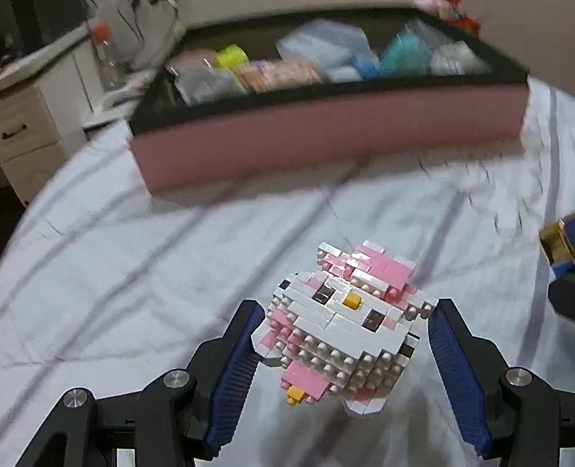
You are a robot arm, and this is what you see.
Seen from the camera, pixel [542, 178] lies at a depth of 19.7 centimetres.
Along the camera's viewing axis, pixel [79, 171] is 27.4 centimetres out.
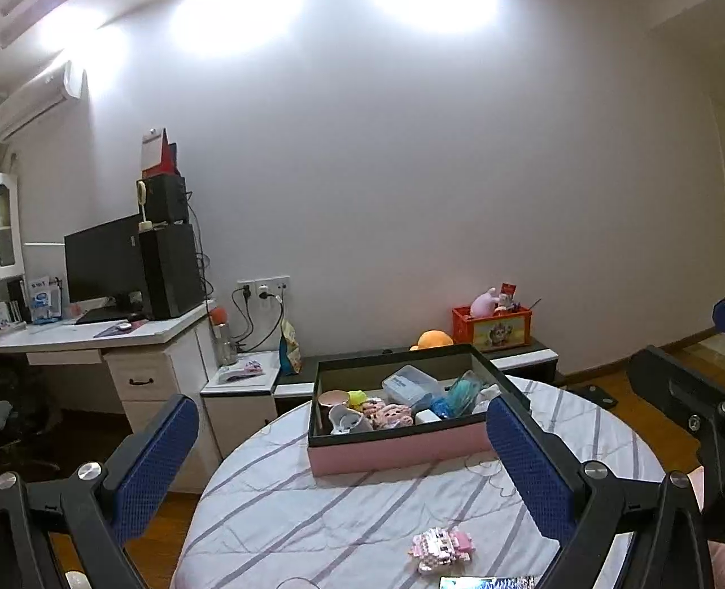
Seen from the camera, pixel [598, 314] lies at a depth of 168.3 centimetres.
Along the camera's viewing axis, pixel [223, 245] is 150.7 centimetres out.
